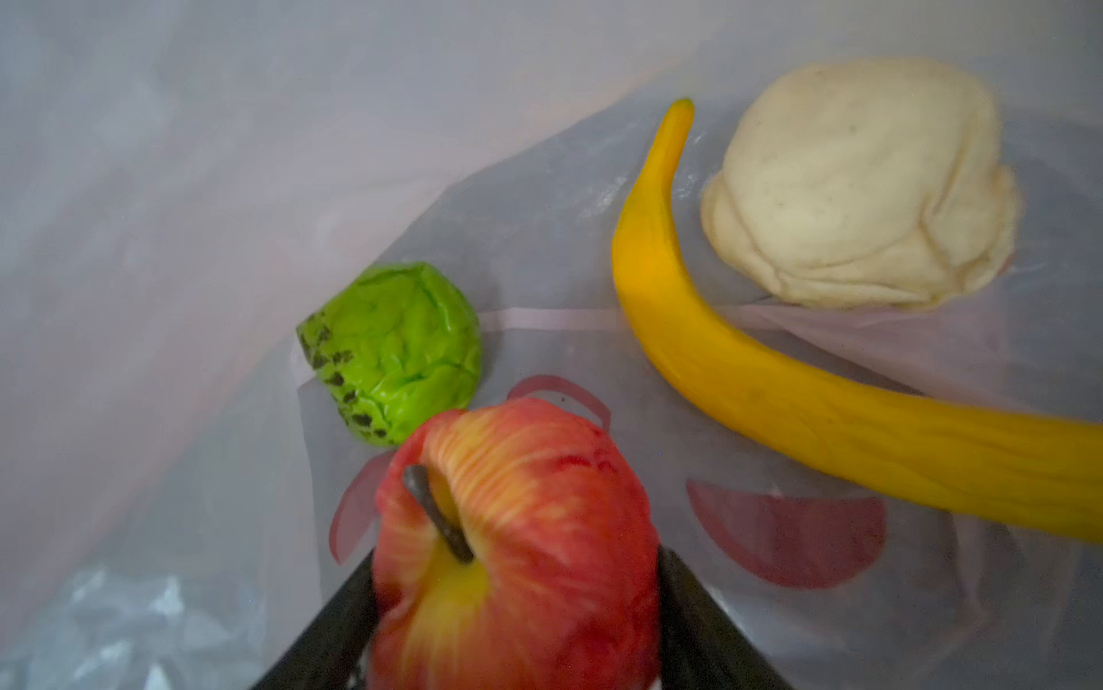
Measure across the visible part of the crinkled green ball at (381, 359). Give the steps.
Actual span ≈ 6.0 cm
Opposite edges: (329, 392), (470, 305)
Span in pixels = √((470 − 329)² + (392 − 305)²) = 166 px
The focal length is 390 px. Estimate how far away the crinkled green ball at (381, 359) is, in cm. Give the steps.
Distance from the camera = focal length × actual span / span in pixels = 390 × 6.0 / 166 = 14.1 cm
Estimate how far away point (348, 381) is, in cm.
13.7
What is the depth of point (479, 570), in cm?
7.2
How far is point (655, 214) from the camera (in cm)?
15.0
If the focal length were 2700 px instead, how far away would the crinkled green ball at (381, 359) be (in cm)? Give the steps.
Distance from the camera = focal length × actual span / span in pixels = 2700 × 6.0 / 166 = 97.6 cm
